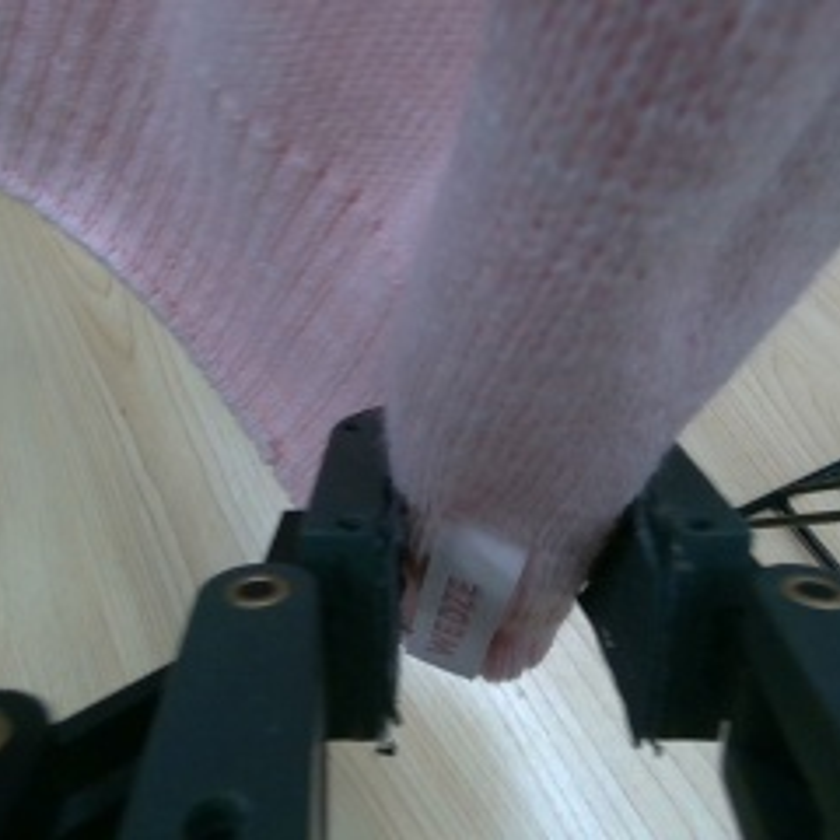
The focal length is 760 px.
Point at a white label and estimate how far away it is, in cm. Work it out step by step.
Location: (474, 568)
Edges: (422, 586), (505, 614)
Size in the image = √((505 - 422)² + (614 - 586)²) = 88 px
Actual size ≈ 1.1 cm
Depth = focal length · actual size / size in the image = 760 · 1.1 / 88 = 9.5 cm
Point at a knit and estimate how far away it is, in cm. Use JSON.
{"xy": [474, 215], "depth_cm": 6.4}
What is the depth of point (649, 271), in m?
0.062
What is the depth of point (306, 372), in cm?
13.1
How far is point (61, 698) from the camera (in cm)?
22.7
